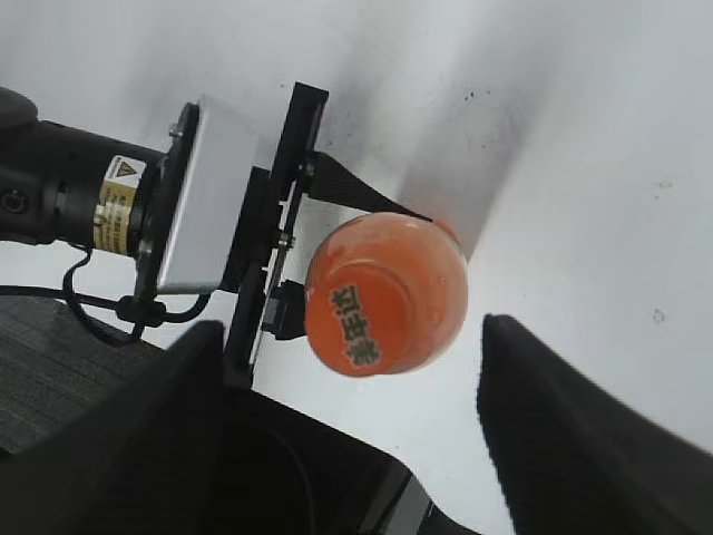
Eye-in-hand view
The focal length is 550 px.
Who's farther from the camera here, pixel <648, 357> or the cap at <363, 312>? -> Pixel <648, 357>
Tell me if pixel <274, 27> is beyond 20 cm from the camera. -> Yes
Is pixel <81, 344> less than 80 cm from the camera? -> No
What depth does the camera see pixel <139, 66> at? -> 42.1 cm
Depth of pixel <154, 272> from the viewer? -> 20.8 cm
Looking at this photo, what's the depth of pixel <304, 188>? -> 28.8 cm
